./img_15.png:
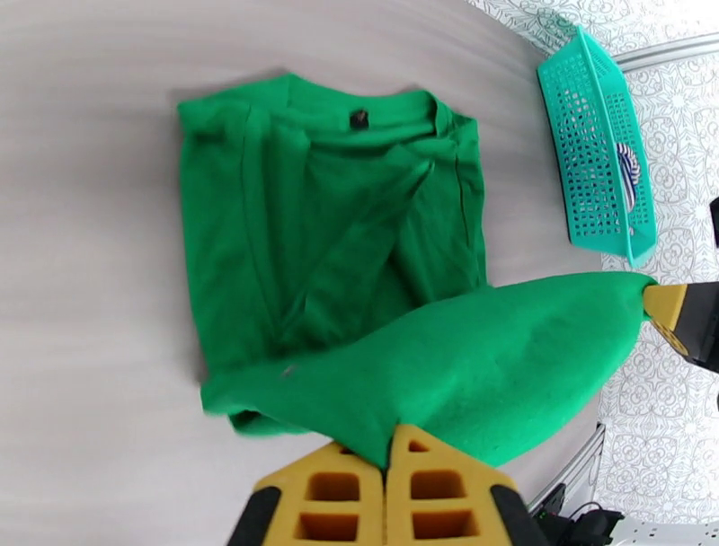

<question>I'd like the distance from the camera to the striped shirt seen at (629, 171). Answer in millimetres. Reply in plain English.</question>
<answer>442 mm.</answer>
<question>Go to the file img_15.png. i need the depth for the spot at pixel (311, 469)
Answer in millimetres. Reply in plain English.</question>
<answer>Around 68 mm.</answer>
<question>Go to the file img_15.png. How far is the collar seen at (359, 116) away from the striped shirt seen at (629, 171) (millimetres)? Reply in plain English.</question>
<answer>Around 427 mm, point to point.</answer>
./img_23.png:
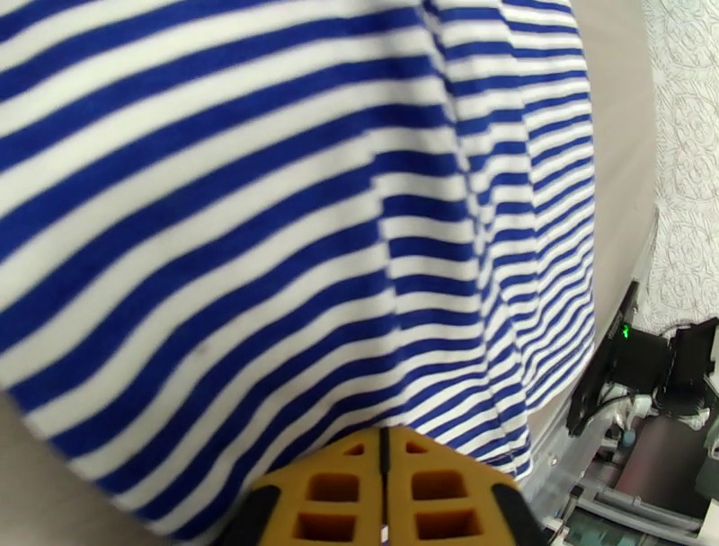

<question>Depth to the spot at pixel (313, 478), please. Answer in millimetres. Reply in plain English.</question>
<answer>The spot at pixel (313, 478) sits about 67 mm away.</answer>
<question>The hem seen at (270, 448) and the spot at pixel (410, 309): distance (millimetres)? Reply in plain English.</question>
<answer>My estimate is 45 mm.</answer>
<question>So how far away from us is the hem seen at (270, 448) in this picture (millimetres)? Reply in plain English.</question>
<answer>69 mm or so.</answer>
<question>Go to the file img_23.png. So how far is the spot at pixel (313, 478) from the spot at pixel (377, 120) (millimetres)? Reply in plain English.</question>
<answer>roughly 72 mm</answer>
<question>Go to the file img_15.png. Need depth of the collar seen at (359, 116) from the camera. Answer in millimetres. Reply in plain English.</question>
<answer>273 mm or so.</answer>
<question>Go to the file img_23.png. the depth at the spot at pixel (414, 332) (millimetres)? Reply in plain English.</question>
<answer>About 92 mm from the camera.</answer>
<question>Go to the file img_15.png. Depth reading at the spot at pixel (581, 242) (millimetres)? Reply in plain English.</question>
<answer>I'd estimate 480 mm.</answer>
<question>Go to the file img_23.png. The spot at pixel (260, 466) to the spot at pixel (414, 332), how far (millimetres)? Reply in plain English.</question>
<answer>49 mm or so.</answer>
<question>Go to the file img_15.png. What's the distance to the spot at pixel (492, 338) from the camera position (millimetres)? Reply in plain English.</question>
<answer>126 mm from the camera.</answer>
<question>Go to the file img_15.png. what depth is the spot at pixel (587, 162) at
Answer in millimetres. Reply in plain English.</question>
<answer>Close to 440 mm.</answer>
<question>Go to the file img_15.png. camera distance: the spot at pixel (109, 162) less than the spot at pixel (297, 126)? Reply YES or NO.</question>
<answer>YES</answer>
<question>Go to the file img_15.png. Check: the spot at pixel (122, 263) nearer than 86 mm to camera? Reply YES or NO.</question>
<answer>NO</answer>
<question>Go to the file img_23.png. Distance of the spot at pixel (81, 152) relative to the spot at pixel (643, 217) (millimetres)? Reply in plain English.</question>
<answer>approx 491 mm</answer>
